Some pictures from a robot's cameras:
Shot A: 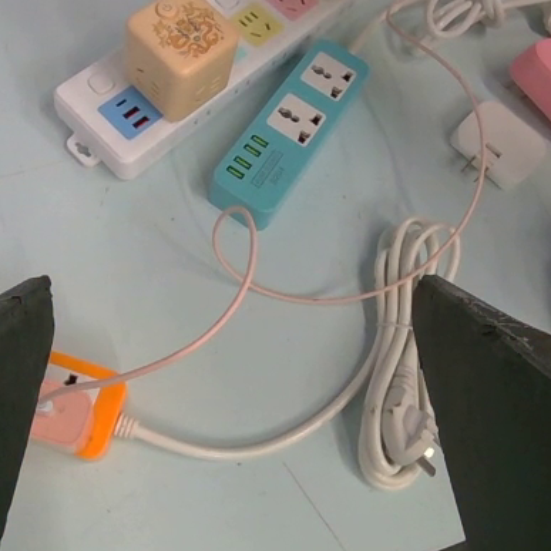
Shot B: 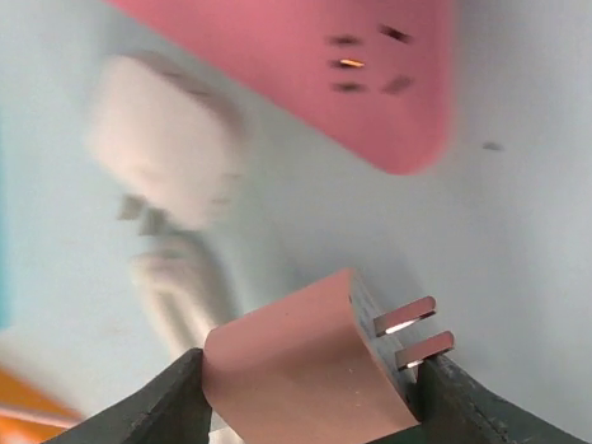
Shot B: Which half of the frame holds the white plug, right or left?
Left.
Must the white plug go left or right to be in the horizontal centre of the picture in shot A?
Left.
